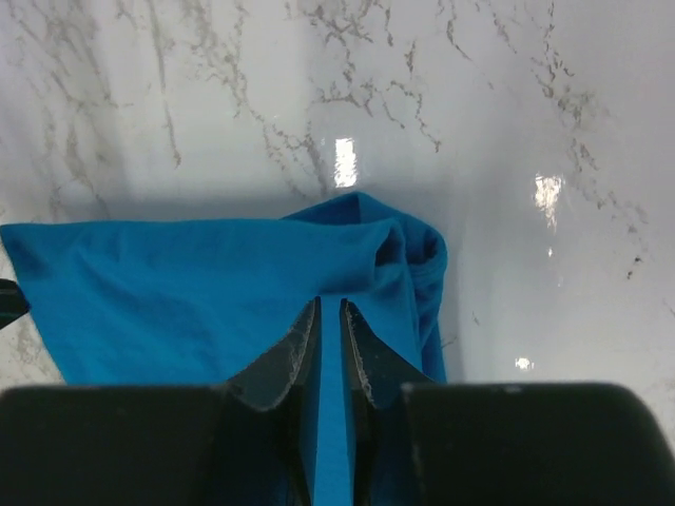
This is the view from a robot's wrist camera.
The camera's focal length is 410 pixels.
- left/right shift for the blue cloth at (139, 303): Left 10.2 cm.
- the blue cloth forward distance from tips along the gripper's axis: 4.1 cm.
